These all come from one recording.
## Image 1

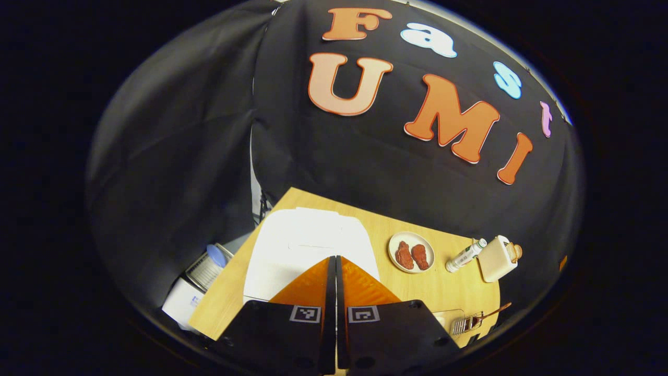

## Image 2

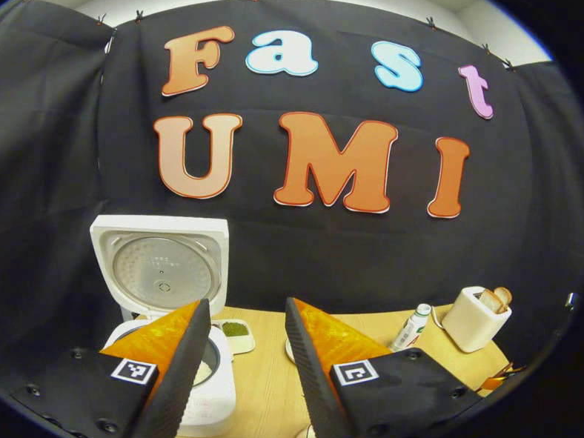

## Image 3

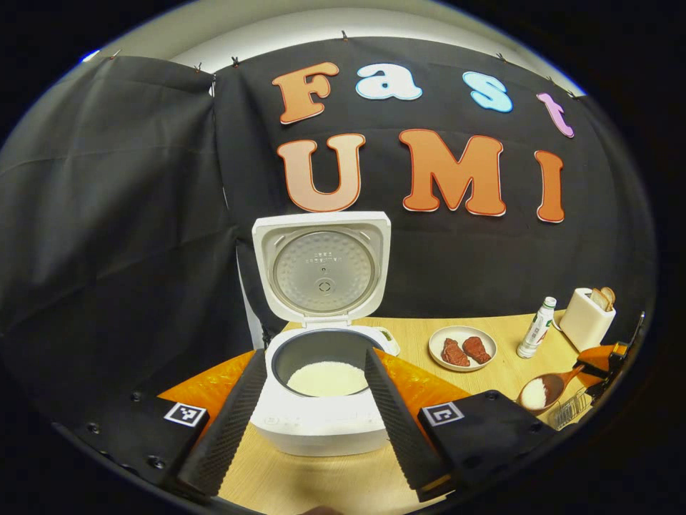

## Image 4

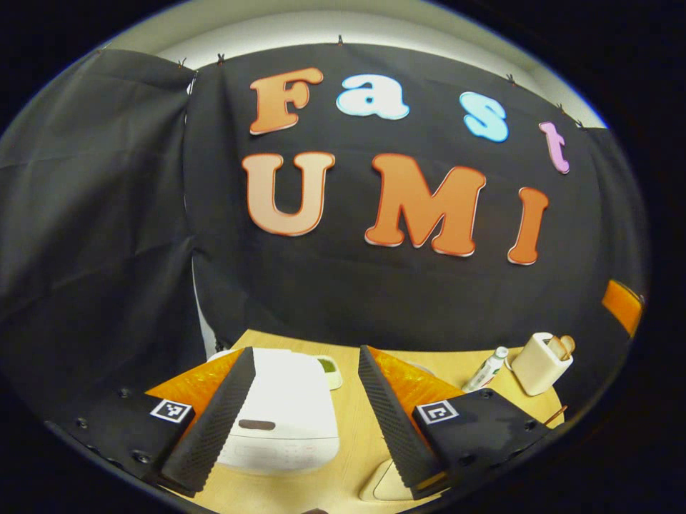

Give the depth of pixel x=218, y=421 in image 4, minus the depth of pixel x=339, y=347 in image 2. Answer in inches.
-1.3
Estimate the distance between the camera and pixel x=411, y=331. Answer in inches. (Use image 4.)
29.9
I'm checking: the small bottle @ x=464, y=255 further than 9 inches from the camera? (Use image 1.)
Yes
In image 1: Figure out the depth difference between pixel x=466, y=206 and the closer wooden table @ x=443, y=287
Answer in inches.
8.7
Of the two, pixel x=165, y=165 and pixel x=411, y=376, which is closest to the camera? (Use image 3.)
pixel x=411, y=376
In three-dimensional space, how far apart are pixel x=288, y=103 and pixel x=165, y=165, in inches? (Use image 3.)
21.9
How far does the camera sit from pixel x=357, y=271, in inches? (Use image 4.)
29.0
